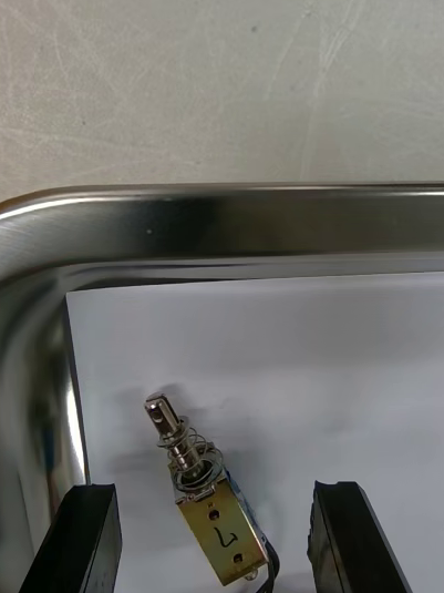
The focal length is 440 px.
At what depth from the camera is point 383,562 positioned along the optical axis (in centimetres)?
7.8

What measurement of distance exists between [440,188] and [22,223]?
6.8 cm

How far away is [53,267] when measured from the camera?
0.069m

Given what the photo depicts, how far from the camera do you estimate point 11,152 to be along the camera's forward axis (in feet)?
0.295

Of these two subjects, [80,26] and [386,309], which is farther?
[386,309]

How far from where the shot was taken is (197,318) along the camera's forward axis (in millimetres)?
104

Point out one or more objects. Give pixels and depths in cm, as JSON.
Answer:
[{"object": "metal tray", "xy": [241, 214], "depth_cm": 6.9}]

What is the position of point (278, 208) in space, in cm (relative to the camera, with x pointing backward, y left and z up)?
(-7.0, -0.9, 1.4)

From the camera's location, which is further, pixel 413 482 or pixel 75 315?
pixel 413 482

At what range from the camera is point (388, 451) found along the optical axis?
0.405 ft

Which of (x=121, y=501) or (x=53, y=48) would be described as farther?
(x=121, y=501)

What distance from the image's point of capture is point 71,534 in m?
0.085

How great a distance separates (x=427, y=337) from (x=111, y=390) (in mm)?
83

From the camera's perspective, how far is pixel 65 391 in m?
0.102

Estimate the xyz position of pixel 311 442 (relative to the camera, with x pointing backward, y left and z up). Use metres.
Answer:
(-0.119, -0.024, -0.040)

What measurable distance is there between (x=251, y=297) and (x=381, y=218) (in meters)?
0.039

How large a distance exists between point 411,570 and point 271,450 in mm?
68

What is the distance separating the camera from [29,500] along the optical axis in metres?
0.099
